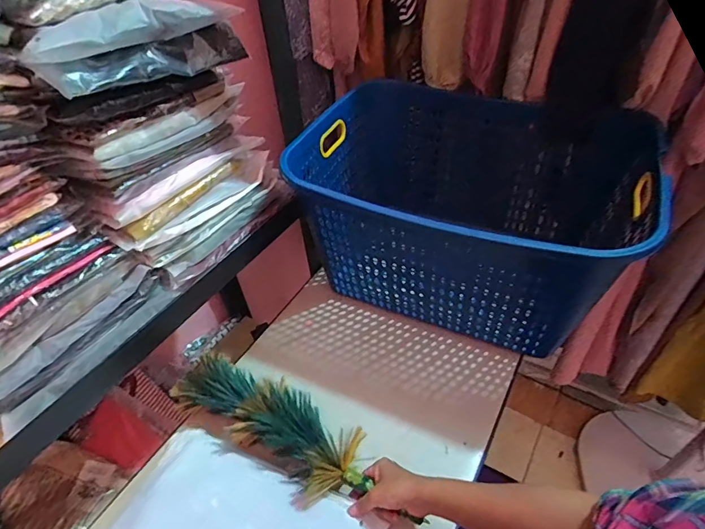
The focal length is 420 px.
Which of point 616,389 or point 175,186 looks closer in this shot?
point 175,186

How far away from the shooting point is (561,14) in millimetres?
660

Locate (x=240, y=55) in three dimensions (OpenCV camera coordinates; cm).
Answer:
(-17.4, -32.6, 66.0)

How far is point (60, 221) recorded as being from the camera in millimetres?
581

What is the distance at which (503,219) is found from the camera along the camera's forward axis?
97.1 centimetres

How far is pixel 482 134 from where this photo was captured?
2.904 ft

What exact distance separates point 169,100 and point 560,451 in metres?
1.365

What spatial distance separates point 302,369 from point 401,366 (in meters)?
0.178

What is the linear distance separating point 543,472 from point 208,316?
43.84 inches

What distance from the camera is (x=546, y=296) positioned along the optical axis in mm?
593

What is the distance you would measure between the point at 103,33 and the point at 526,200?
791 mm

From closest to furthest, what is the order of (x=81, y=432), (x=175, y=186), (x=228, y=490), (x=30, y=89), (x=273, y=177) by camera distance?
1. (x=30, y=89)
2. (x=228, y=490)
3. (x=175, y=186)
4. (x=273, y=177)
5. (x=81, y=432)

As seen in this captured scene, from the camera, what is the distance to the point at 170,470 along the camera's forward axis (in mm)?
623

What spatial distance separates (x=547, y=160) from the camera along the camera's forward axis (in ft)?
2.691

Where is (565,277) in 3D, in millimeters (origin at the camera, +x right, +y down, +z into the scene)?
(273, 17, 544)

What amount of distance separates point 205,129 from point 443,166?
20.50 inches

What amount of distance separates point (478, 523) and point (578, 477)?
940 millimetres

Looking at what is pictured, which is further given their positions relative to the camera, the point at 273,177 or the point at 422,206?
the point at 422,206

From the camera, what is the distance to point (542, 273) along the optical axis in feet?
1.810

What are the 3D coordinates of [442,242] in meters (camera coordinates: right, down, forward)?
(0.126, -0.031, 0.593)

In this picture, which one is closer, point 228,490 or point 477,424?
point 228,490

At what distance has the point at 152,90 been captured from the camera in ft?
1.949

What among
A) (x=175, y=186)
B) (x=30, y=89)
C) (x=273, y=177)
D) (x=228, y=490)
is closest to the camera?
(x=30, y=89)
